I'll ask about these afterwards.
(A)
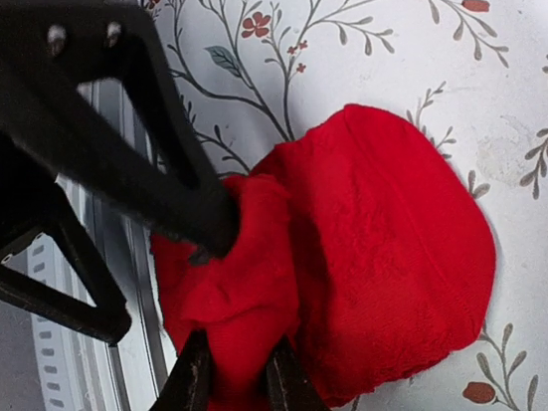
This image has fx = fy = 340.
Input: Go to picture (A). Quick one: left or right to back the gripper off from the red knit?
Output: left
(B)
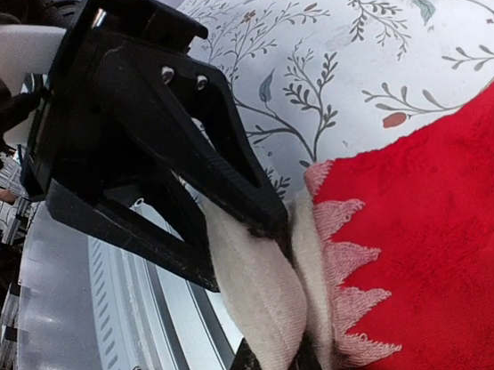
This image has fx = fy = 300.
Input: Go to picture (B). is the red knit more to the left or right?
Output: right
